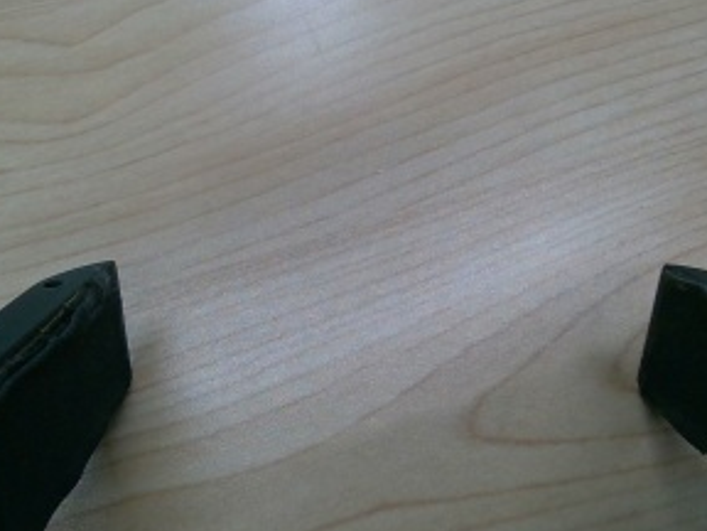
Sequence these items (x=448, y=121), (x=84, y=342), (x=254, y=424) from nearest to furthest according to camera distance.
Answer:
(x=84, y=342)
(x=254, y=424)
(x=448, y=121)

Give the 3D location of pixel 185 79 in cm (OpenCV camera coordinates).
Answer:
(-4.0, -4.4, 12.5)

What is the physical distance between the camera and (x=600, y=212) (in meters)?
0.112

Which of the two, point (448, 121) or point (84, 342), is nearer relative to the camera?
point (84, 342)

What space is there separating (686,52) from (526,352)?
9.0 centimetres

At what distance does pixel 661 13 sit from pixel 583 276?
0.081 meters

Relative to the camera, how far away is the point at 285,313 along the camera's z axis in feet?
0.329

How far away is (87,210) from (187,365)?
1.62 inches

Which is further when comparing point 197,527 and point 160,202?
point 160,202

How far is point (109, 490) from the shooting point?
0.086m

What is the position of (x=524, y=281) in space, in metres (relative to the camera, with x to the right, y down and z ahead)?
(0.033, 0.003, 0.105)

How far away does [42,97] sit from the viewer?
4.76 inches

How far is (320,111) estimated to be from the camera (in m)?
0.121

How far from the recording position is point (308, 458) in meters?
0.089

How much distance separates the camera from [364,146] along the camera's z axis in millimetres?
118

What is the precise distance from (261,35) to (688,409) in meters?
0.117

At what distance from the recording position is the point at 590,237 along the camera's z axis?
0.110 meters

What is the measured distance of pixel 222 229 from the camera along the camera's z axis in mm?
107

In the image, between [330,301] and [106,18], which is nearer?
[330,301]

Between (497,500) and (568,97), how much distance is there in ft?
0.296

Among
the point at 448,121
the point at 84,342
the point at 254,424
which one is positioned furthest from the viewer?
the point at 448,121

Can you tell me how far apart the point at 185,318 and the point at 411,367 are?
0.141ft

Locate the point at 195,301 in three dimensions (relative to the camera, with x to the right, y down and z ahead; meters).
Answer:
(-0.030, 0.007, 0.101)
